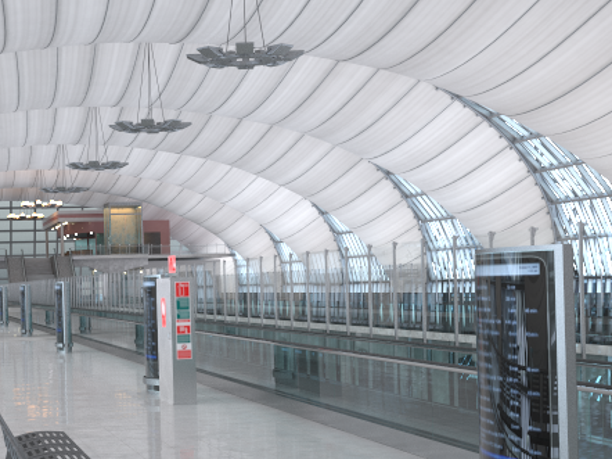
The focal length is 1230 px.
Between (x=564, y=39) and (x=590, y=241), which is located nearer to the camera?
(x=590, y=241)

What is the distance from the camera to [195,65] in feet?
210

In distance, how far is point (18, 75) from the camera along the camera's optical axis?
61835mm

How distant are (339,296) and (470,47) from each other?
33.7 m

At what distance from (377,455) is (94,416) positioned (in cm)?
539

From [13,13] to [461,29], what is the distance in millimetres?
17582

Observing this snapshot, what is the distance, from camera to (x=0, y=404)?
1807 cm

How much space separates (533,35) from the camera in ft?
163

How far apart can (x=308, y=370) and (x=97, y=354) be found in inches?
649

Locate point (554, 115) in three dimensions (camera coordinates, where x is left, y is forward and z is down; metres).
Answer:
(-10.72, 54.40, -4.88)

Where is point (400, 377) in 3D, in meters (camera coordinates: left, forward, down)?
(-0.96, 12.51, 1.51)

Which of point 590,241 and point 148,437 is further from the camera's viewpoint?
point 148,437

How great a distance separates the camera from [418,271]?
52.4 ft

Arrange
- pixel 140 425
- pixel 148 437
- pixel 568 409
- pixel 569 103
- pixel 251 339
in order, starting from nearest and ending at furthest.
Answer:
pixel 568 409 → pixel 148 437 → pixel 140 425 → pixel 251 339 → pixel 569 103

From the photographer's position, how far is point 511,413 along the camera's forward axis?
744 cm

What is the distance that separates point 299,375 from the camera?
1582cm

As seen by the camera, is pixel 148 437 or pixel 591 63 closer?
pixel 148 437

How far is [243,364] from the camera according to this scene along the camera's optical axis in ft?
61.0

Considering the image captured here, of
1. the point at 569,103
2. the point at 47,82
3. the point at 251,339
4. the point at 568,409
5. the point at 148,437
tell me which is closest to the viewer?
the point at 568,409

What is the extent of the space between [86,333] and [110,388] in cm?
1632

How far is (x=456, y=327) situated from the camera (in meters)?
14.8

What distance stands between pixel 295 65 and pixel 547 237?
173ft

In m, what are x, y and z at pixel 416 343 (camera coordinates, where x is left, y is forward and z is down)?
(-1.36, 15.30, 1.41)
